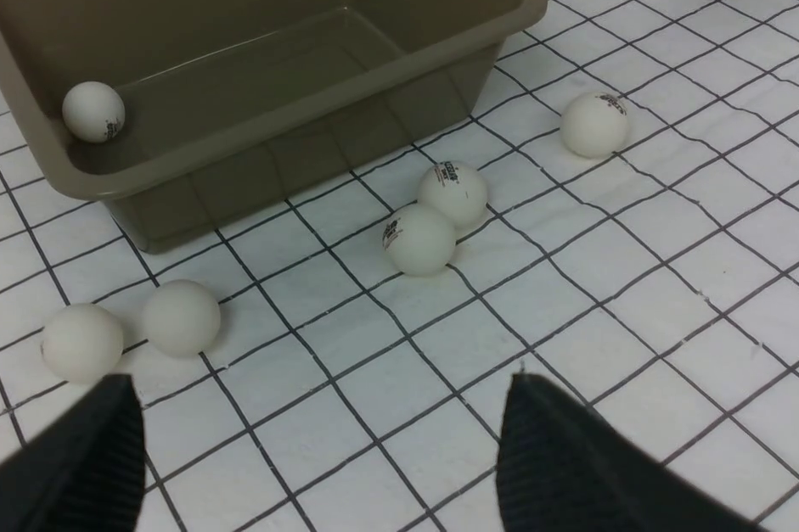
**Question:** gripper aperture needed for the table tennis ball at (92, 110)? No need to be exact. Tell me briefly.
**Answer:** About 4 cm, judging by the image.

